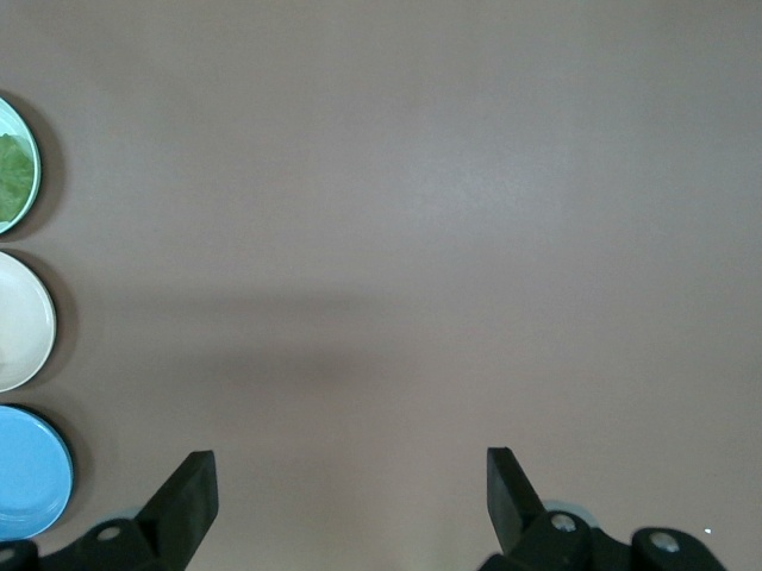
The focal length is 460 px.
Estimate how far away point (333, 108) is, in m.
0.583
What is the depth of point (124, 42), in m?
0.575
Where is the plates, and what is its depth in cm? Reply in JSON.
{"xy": [25, 321], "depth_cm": 60.6}
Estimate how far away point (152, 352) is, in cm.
62.8
